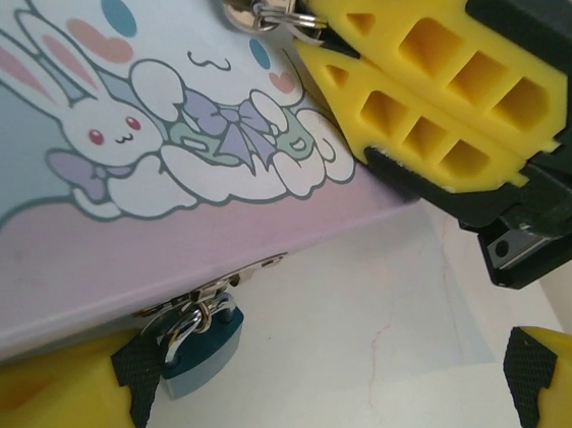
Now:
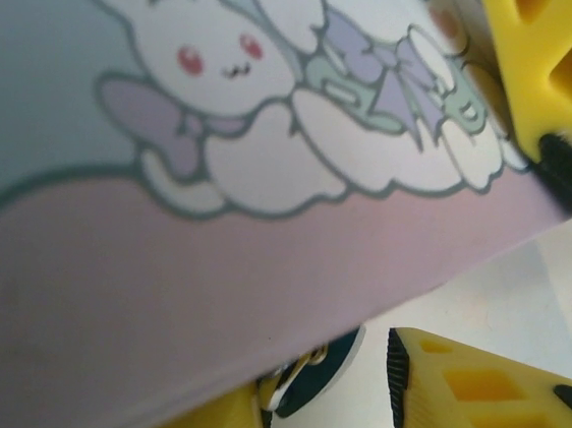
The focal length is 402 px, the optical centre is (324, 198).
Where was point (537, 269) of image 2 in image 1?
[410, 227]
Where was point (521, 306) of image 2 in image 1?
[397, 257]
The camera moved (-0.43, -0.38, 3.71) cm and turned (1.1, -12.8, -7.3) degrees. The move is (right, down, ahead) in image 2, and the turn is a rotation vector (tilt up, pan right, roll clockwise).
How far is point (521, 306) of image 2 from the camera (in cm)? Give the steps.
Match in image 1: (397, 257)
Lens distortion: small
With the camera's turn undone = (397, 257) rotated by (-1.1, 12.8, 7.3) degrees = (486, 285)
Parallax in x = 486 - 521 = -35 px
Pixels from centre = 486 - 324 = 162 px
Depth = (focal length * move right - pixels from centre * move ahead) / parallax = (402 * (-0.43) - 162 * 3.71) / (-35) = (-172.86 - 601.02) / (-35) = -773.88 / (-35) = 22.1 cm
